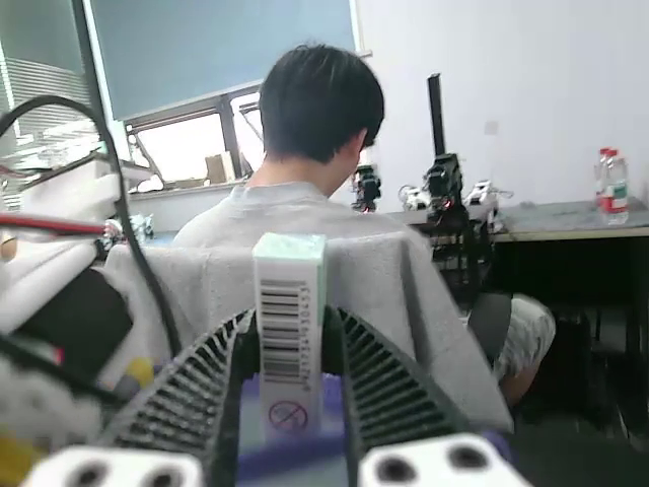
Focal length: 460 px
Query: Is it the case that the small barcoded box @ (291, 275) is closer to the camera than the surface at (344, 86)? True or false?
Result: True
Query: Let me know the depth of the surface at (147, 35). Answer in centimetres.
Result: I'd estimate 200.1 cm.
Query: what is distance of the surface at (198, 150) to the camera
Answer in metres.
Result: I'd say 2.072 m.
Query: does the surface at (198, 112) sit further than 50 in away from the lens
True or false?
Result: True
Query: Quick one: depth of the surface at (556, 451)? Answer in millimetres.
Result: About 362 mm.
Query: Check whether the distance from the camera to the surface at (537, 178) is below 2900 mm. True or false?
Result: True
